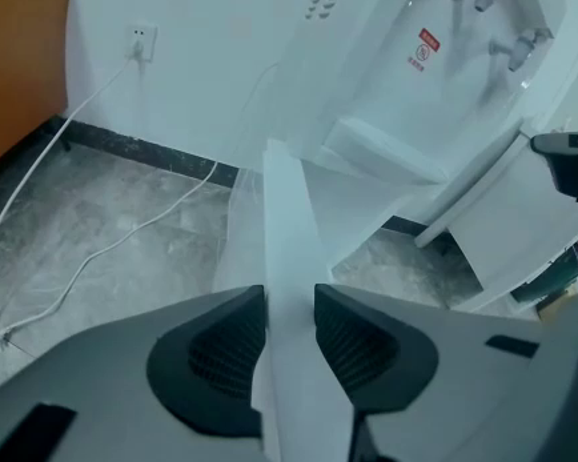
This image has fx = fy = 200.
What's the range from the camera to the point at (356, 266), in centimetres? 70.1 centimetres, roughly.
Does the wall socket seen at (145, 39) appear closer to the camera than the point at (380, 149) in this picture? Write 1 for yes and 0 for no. 0
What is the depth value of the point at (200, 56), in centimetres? Estimated at 32.7 centimetres.
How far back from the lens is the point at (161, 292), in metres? It's 0.412 metres away.
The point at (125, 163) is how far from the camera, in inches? The point at (125, 163) sits about 20.5 inches away.
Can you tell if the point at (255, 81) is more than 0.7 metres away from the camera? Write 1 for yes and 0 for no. 0
